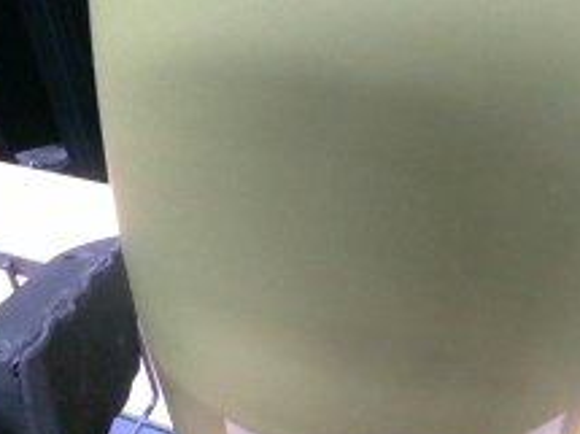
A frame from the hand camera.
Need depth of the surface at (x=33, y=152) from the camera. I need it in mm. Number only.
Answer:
1433
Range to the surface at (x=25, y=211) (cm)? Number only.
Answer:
43.0
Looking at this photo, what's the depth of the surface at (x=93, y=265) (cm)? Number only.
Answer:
8.7
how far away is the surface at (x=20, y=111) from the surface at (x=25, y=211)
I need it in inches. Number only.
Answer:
40.1
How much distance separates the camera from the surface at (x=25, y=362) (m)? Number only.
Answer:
0.066
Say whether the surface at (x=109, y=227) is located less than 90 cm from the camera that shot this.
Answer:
Yes.
